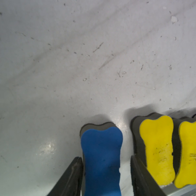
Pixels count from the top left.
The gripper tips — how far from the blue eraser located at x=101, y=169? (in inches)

About 0.3 inches.

